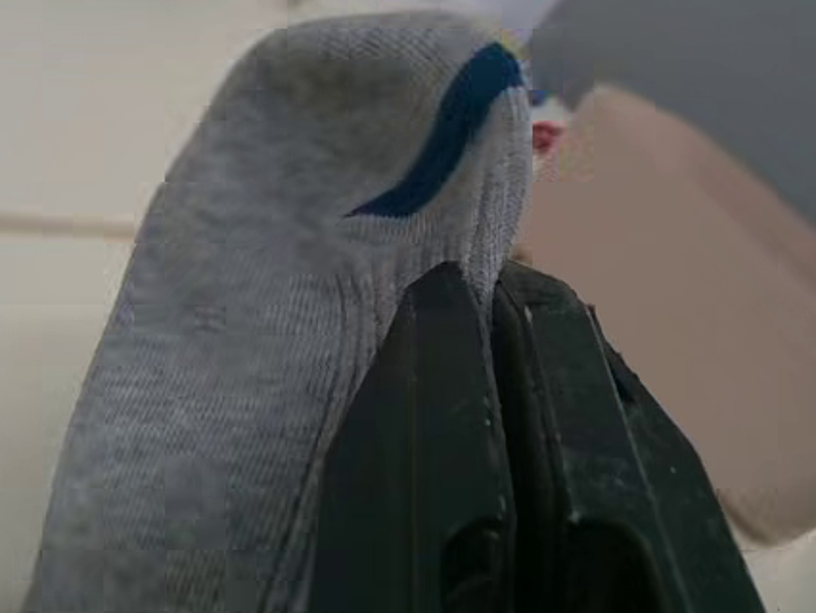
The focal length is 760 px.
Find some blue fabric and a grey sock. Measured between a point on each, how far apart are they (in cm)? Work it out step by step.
Blue fabric: at (493, 69), depth ≈ 10.3 cm
Grey sock: at (357, 159), depth ≈ 11.5 cm
Difference in the image plane ≈ 2.2 cm
Depth difference = 11.5 - 10.3 = 1.2 cm
Straight-line distance = √(difference in the image plane² + depth difference²) = √(2.2² + 1.2²) = 2.5 cm
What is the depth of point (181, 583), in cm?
8.1
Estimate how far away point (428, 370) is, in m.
0.068
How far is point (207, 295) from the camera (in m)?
0.113
